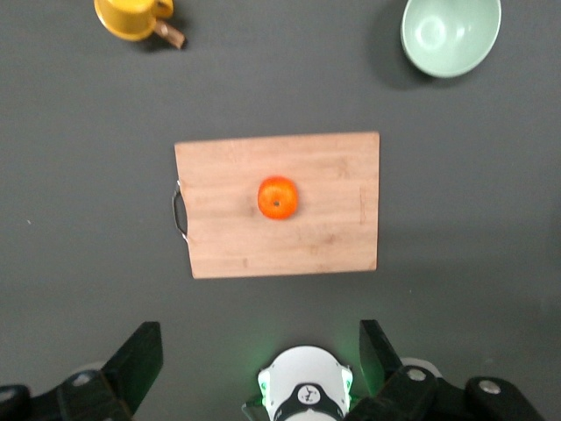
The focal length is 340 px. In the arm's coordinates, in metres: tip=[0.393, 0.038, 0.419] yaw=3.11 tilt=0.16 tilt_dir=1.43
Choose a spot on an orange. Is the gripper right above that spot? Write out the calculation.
Orange: pixel (278, 197)
Going straight down, the gripper lands at: (280, 197)
Error right in the picture ≈ -0.003 m
Error up in the picture ≈ -0.001 m
Picture right, in the arm's axes = (cos(yaw), sin(yaw)) = (cos(3.11), sin(3.11)) = (-1.000, 0.032)
Picture up, in the arm's axes = (-sin(yaw), cos(yaw)) = (-0.032, -1.000)
Move = error right * picture right + error up * picture up = -0.003 * (-1.000, 0.032) + (-0.001) * (-0.032, -1.000) = (0.003, 0.001) m
Target = tip + move = (0.393, 0.038) + (0.003, 0.001) = (0.396, 0.039) m
Distance to move = sqrt(0.003^2 + 0.001^2) = 0.003 m
Lined up (within 0.02 m)? 0.003 < 0.02, so yes
